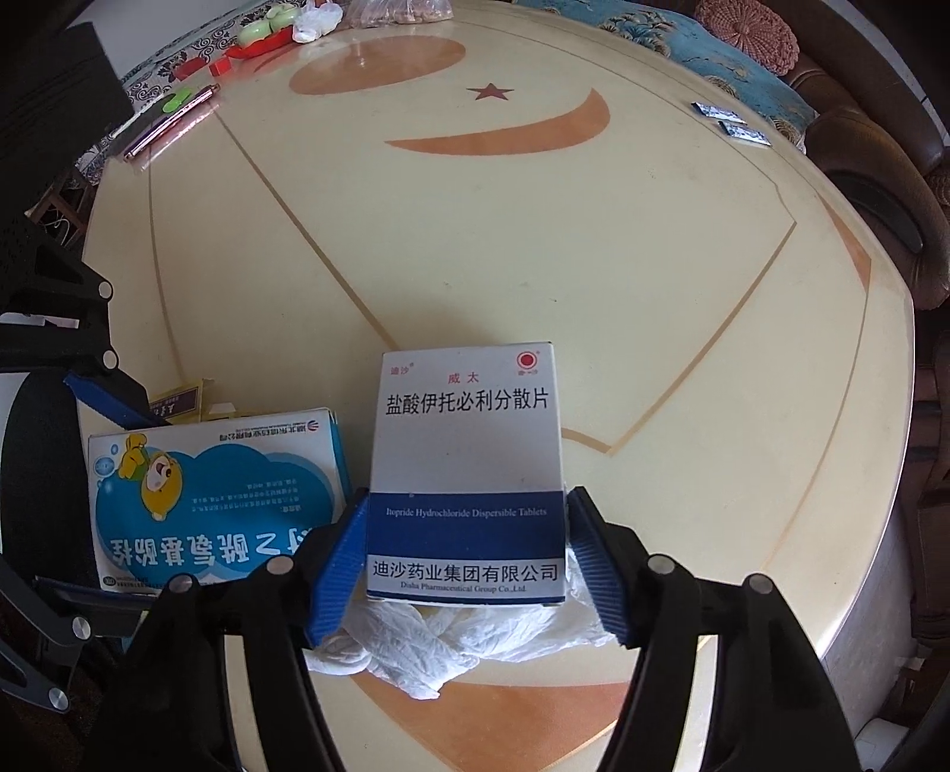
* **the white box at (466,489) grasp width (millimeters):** 56
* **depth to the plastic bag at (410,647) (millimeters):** 92
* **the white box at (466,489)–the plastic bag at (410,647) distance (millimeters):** 54
